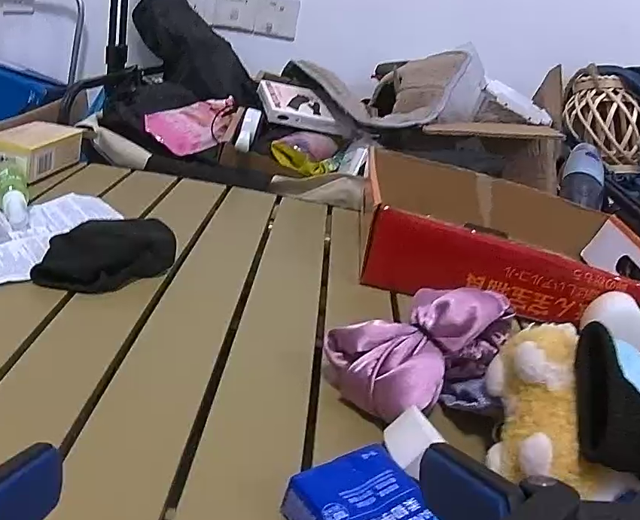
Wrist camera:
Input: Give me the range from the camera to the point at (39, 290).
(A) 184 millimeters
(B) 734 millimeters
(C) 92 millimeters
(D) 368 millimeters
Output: (D)
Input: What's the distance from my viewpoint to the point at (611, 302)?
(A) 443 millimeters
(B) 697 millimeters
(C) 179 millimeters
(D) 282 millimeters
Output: (A)
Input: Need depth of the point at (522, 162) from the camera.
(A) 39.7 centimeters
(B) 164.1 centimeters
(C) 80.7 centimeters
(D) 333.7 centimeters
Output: (C)
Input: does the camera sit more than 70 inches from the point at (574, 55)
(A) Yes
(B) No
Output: (B)
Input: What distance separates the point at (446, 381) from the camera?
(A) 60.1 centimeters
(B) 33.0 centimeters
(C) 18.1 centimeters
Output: (B)
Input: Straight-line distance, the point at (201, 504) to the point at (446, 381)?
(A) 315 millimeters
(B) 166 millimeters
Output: (B)
